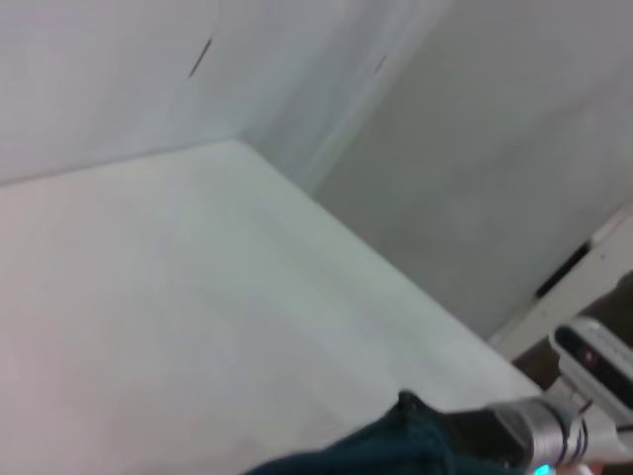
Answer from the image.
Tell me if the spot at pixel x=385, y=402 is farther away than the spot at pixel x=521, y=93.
No
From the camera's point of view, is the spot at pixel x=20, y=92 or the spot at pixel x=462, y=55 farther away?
The spot at pixel x=462, y=55
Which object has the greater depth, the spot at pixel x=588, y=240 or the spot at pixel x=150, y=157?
The spot at pixel x=588, y=240
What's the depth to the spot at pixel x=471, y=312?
1.7m
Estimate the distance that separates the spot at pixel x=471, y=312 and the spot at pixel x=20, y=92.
1.5m
